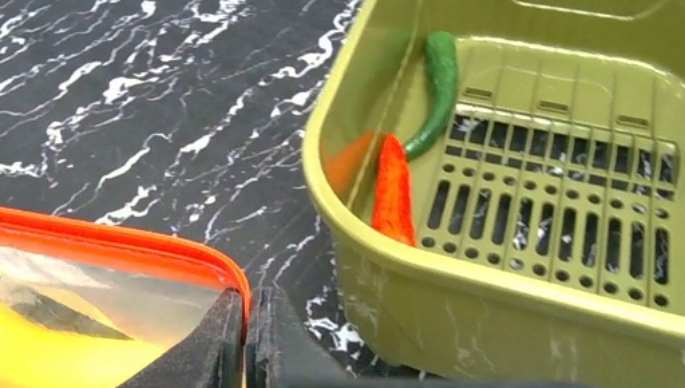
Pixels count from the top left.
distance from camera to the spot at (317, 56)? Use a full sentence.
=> In this image, the depth of the spot at (317, 56) is roughly 23.9 in.
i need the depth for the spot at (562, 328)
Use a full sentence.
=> The camera depth at the spot at (562, 328) is 10.2 in.
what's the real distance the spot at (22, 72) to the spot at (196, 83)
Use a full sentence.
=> The 3D distance between the spot at (22, 72) and the spot at (196, 83) comes to 7.7 in.
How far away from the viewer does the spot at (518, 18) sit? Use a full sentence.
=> The camera is separated from the spot at (518, 18) by 22.0 in.
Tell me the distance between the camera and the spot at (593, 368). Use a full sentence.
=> The z-distance from the camera to the spot at (593, 368) is 11.3 in.
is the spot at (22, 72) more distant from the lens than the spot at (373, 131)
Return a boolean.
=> true
